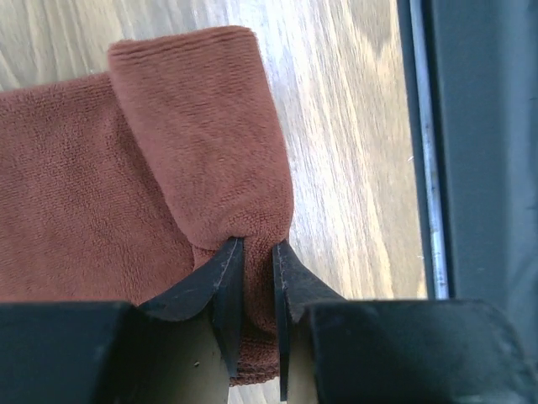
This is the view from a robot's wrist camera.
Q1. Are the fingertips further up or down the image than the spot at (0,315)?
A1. up

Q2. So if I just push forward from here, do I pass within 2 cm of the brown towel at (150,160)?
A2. no

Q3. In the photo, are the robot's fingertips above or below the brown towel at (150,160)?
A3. below

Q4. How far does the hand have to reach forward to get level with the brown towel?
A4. roughly 1.8 cm

